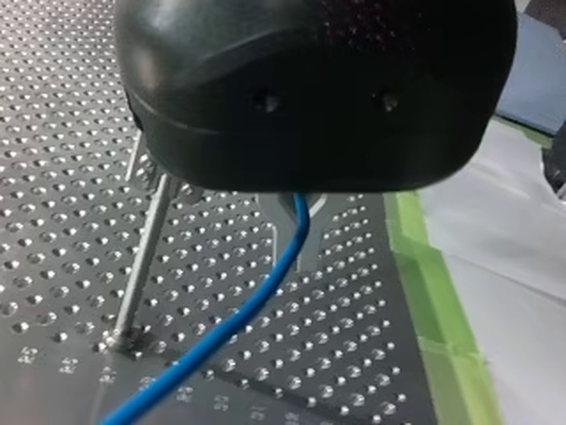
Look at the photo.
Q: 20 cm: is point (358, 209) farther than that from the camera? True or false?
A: true
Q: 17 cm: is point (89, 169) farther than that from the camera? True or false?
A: true
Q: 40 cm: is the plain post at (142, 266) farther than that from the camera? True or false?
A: false
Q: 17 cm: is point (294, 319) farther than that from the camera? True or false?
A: true
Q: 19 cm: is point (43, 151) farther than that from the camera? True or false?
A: true
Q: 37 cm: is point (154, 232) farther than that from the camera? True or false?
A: false
